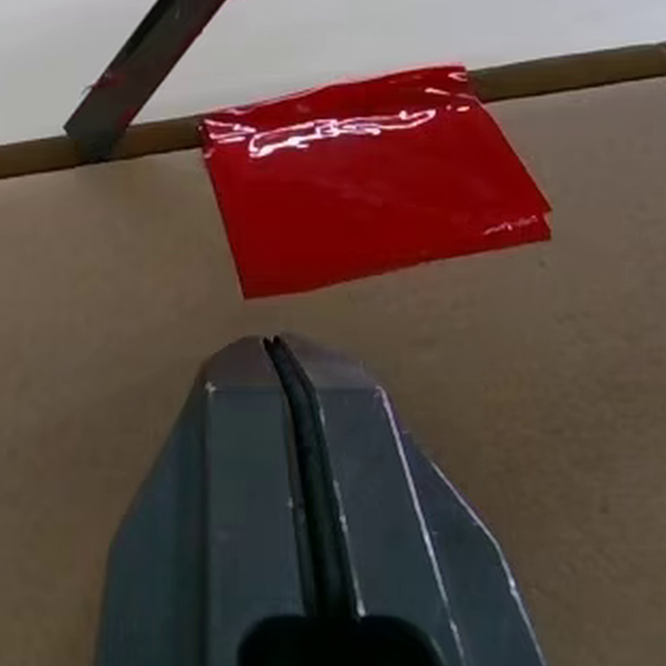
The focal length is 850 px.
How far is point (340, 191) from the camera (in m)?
0.124
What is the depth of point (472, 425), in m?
0.102
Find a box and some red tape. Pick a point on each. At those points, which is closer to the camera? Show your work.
Box: at (654, 393), depth ≈ 10.3 cm
Red tape: at (351, 180), depth ≈ 12.5 cm
Compare the depths: 10.3 < 12.5
Answer: box
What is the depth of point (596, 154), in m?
0.127
